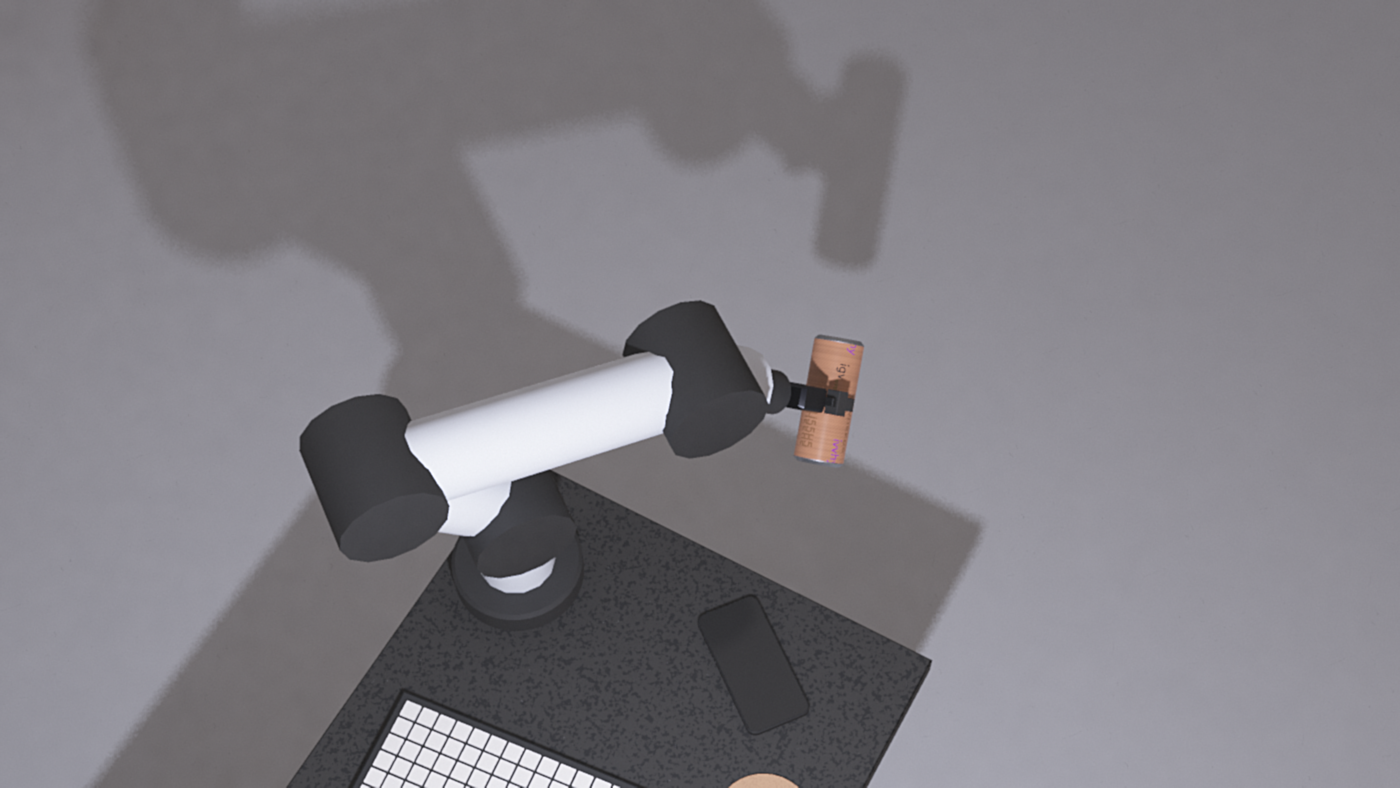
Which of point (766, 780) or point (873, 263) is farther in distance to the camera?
point (873, 263)

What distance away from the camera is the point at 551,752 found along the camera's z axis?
6.154 ft

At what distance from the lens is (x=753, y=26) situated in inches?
126.79

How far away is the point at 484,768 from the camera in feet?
6.115

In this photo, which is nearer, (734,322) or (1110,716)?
(1110,716)

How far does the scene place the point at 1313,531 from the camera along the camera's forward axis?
106.87 inches

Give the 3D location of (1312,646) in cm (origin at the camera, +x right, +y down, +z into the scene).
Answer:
(84.9, 35.0, 262.2)

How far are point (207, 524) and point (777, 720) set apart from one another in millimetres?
1155

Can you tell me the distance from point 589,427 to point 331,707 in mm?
1007

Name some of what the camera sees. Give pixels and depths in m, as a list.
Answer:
- phone (753, 665): 1.929 m

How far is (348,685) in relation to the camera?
260.0 cm

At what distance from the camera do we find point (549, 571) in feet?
6.390

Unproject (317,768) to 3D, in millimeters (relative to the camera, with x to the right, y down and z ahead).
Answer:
(-380, 373, 1883)

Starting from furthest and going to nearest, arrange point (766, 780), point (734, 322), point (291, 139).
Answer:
point (291, 139)
point (734, 322)
point (766, 780)

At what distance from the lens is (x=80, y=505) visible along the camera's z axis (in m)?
2.748

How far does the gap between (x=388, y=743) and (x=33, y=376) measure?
1264 millimetres

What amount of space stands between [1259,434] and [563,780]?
1383 millimetres

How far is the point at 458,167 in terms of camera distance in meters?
3.066
